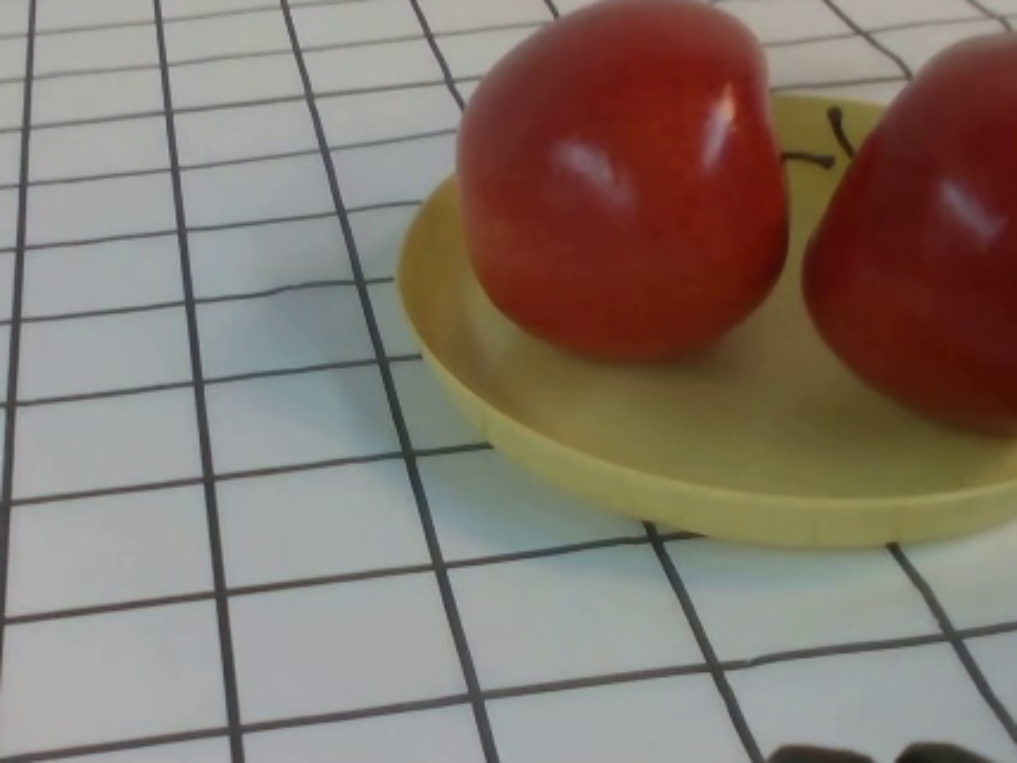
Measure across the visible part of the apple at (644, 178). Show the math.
Physical size ≈ 7.1 cm
Opposite edges: (461, 201), (779, 162)
Apparent size = √((779 - 461)² + (201 - 162)²) = 320 px
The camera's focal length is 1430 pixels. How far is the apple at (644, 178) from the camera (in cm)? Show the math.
Distance from the camera = focal length × physical size / apparent size = 1430 × 7.1 / 320 = 31.7 cm
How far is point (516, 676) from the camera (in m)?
0.29
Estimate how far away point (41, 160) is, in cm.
46.5
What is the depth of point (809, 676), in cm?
28.1
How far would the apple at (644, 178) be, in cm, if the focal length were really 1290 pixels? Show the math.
Distance from the camera = focal length × physical size / apparent size = 1290 × 7.1 / 320 = 28.6 cm
